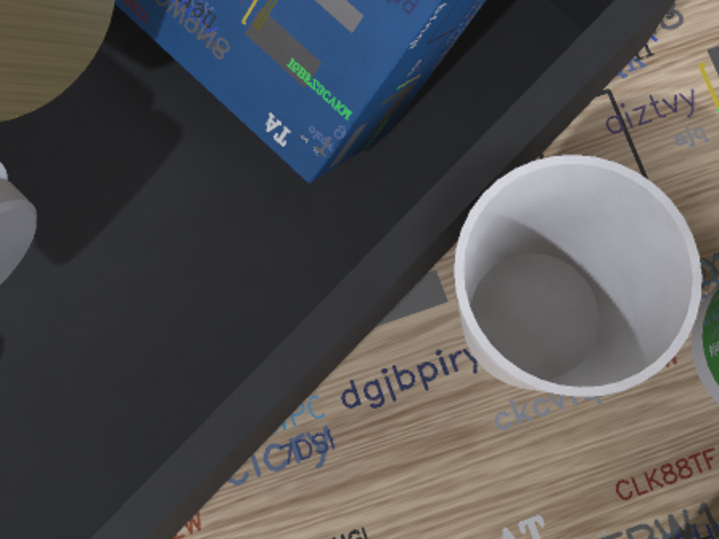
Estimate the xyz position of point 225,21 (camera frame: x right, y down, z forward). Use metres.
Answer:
(-0.047, -0.088, 0.451)

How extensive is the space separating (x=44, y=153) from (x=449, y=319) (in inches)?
6.80

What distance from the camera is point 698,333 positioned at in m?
0.490

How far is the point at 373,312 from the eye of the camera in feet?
1.469

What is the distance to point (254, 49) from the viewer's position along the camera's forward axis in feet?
1.475

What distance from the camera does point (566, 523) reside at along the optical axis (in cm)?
48.4

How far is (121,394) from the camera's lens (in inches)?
19.08

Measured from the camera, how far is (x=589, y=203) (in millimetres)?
448

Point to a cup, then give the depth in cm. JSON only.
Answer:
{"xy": [576, 277], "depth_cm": 49.9}

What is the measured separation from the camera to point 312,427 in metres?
0.488

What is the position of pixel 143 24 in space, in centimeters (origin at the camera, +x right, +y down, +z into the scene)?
(-8.0, -9.1, 46.9)

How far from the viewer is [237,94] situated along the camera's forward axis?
0.460 metres
